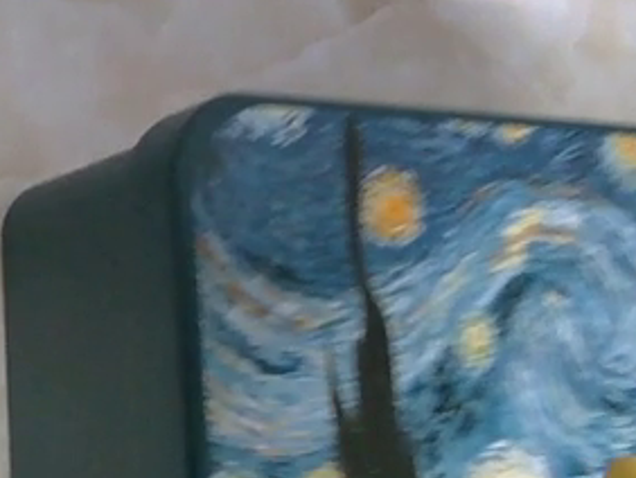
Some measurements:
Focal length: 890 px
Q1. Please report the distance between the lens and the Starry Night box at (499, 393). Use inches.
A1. Roughly 6.1 inches

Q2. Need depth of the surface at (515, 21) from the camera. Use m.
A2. Roughly 0.298 meters

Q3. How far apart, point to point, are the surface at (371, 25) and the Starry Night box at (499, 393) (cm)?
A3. Roughly 13.3 centimeters

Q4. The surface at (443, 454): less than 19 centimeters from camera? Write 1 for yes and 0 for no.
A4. 1

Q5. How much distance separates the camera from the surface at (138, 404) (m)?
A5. Roughly 0.122 meters

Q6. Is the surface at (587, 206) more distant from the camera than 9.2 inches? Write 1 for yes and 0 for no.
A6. 0

